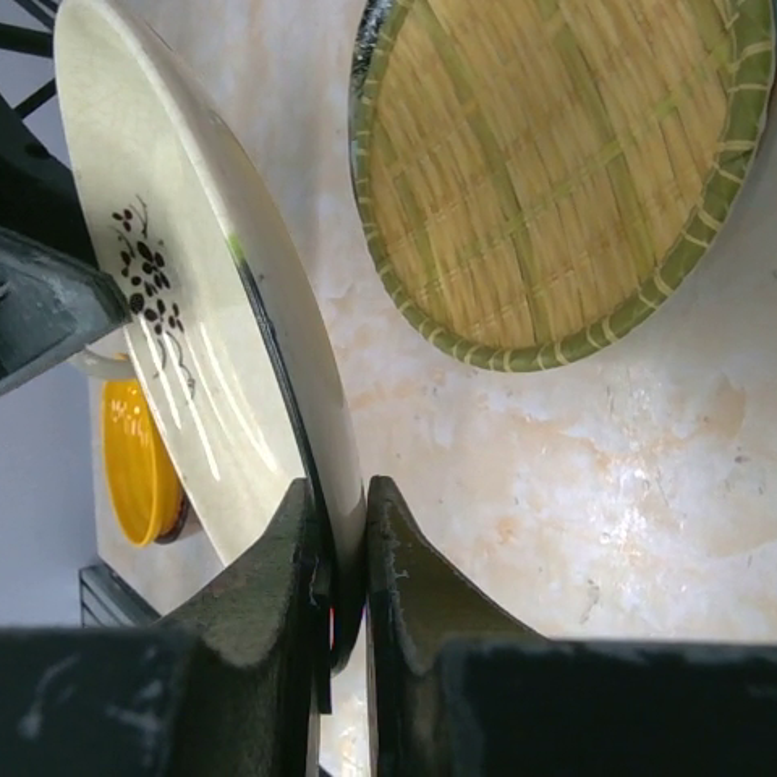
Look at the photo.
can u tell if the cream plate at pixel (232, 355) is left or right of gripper left
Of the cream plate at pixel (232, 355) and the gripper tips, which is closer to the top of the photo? the cream plate at pixel (232, 355)
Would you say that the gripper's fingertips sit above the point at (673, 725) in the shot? yes
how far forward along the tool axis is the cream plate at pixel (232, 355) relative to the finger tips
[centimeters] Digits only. 4.2
